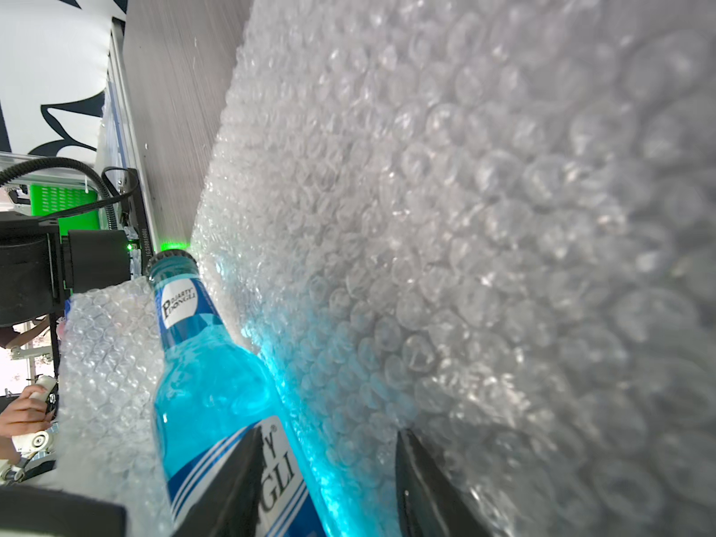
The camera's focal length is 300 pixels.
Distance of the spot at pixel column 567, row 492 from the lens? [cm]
6.9 cm.
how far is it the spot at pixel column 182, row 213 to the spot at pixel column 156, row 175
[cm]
9.4 cm.
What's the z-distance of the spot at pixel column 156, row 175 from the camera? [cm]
30.1 cm.
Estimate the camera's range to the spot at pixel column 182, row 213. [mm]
247 mm.
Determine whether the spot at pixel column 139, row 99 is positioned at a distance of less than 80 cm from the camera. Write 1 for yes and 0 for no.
1
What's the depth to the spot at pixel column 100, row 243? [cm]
28.8 cm.
